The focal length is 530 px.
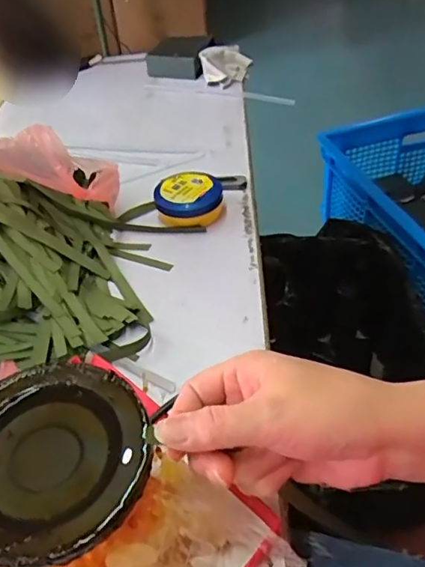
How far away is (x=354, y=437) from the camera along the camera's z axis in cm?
27.1

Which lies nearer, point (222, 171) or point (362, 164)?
point (222, 171)

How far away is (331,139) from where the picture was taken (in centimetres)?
112.3

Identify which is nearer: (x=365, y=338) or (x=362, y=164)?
(x=365, y=338)

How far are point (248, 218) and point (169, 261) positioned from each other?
104 millimetres

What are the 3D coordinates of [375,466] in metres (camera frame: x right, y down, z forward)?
(0.084, 0.094, 0.281)

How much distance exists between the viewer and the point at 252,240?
0.540 metres

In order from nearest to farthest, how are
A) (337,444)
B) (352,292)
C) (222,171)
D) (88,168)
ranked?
1. (337,444)
2. (88,168)
3. (222,171)
4. (352,292)

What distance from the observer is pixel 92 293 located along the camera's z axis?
49.4 centimetres

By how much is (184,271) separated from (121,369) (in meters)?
0.128

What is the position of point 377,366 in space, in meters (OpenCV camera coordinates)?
(0.300, 0.151, 0.990)

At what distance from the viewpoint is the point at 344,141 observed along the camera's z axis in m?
1.140

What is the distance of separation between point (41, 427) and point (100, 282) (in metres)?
0.214

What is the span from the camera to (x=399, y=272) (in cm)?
94.0

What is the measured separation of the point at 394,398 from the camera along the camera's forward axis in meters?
0.277

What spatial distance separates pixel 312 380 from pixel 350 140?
0.968 meters

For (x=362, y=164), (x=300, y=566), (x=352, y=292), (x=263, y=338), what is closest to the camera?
(x=300, y=566)

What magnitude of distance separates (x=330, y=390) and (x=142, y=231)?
1.093ft

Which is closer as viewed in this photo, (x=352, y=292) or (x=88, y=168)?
(x=88, y=168)

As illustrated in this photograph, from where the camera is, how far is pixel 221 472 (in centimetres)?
27.6

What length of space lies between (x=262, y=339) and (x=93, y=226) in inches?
9.25

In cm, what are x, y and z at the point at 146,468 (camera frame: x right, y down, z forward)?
(-3.4, 9.6, 28.2)

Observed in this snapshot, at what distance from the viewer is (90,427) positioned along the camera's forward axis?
0.309 meters
